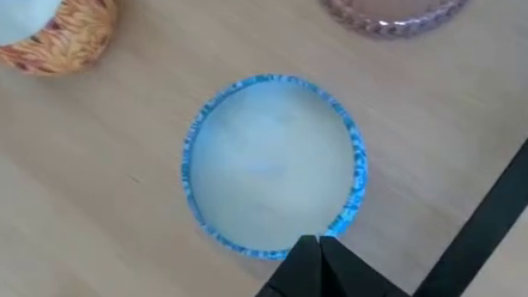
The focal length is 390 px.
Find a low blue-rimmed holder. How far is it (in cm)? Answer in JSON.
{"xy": [250, 133], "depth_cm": 13.3}
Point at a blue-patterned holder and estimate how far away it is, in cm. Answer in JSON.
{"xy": [346, 217], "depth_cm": 12.5}
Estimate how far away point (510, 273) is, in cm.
27.4
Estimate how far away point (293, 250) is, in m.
0.093
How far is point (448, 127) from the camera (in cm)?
15.0
